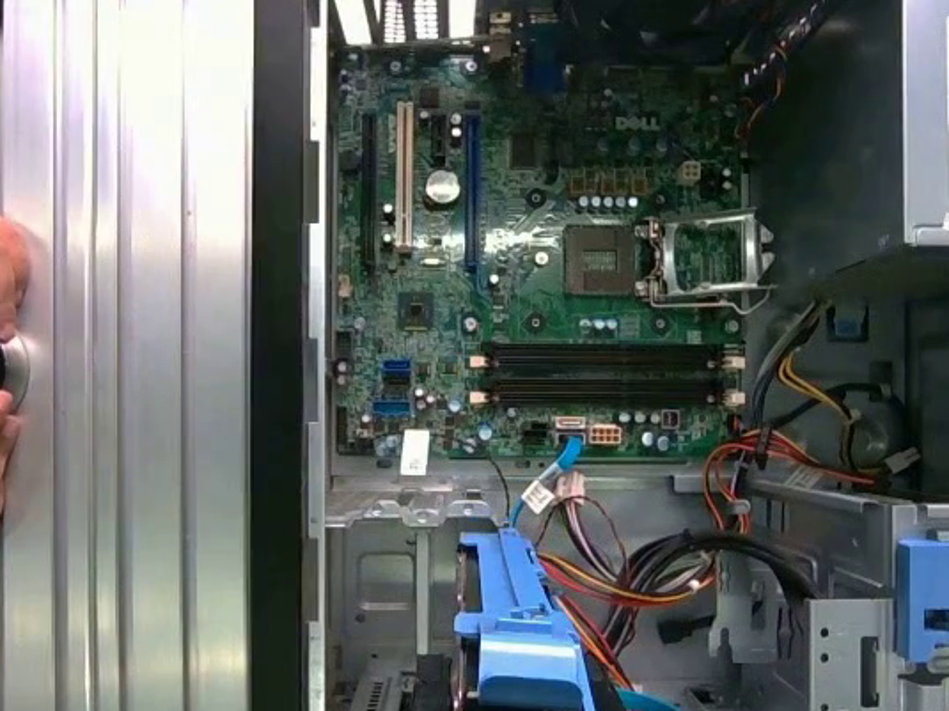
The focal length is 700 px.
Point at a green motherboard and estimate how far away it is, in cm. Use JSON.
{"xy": [504, 187], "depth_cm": 42.0}
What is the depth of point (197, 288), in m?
0.434
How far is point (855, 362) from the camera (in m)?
0.434
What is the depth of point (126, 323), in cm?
43.4
